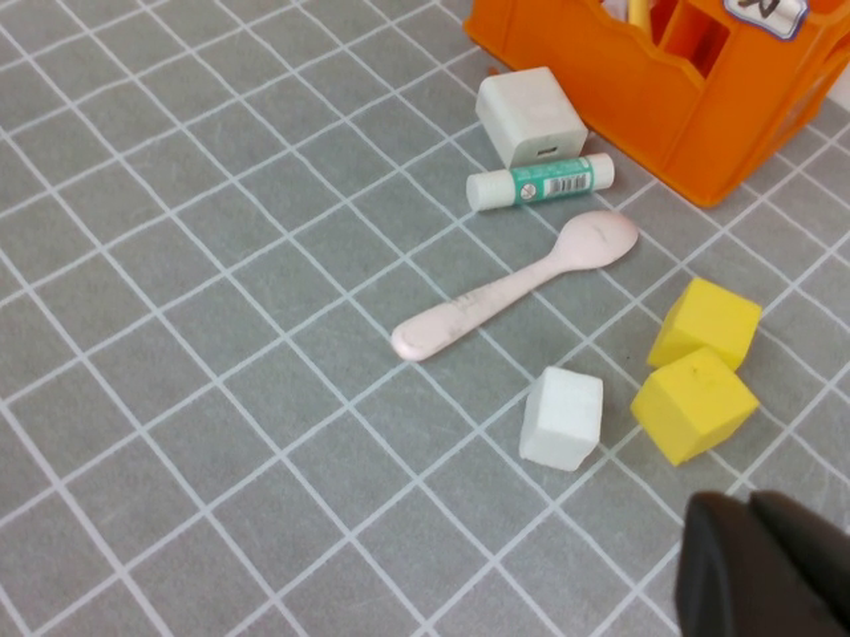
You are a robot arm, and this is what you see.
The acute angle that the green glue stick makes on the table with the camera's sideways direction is 19 degrees.
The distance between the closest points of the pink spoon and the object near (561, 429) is 5 cm.
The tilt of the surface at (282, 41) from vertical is 90 degrees.
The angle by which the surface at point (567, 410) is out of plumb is 89 degrees.
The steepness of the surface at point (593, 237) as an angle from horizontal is 7 degrees.
